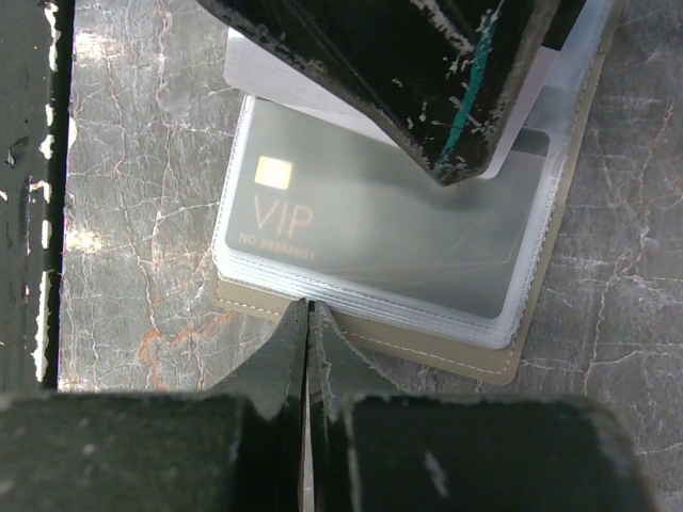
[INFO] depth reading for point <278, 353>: 10 centimetres
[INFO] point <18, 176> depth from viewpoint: 17 centimetres
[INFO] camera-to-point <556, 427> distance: 3 centimetres
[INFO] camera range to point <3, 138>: 17 centimetres
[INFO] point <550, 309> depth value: 15 centimetres
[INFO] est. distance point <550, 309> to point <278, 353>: 9 centimetres
